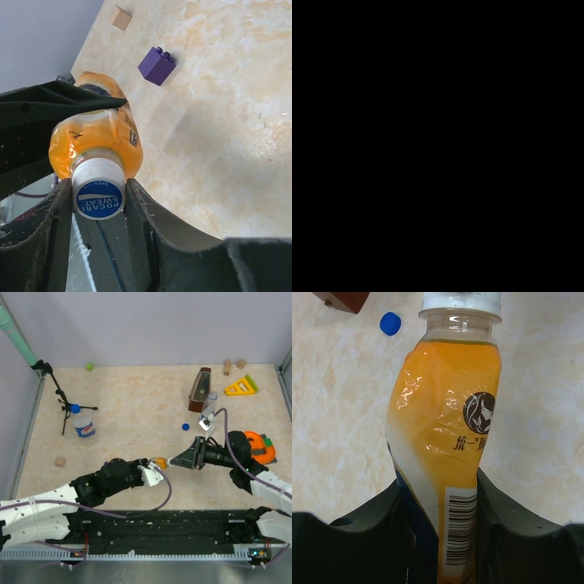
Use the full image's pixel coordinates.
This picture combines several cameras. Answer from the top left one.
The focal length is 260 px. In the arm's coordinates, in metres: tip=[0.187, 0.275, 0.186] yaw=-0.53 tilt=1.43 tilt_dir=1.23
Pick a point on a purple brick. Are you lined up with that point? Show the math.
Purple brick: at (157, 65)
Where the gripper would land if it went straight down: (253, 220)
Error right in the picture ≈ -0.063 m
Error up in the picture ≈ 0.219 m
Picture right, in the arm's axes = (cos(yaw), sin(yaw)) = (cos(-0.53), sin(-0.53)) = (0.863, -0.506)
Picture up, in the arm's axes = (-sin(yaw), cos(yaw)) = (0.506, 0.863)
Move = error right × picture right + error up × picture up = -0.063 × (0.863, -0.506) + 0.219 × (0.506, 0.863) = (0.056, 0.221) m
Target = tip + move = (0.187, 0.275) + (0.056, 0.221) = (0.243, 0.496) m
Length of the move = √(0.056² + 0.221²) = 0.228 m
Lined up (within 0.02 m)? 0.228 ≥ 0.02, so no
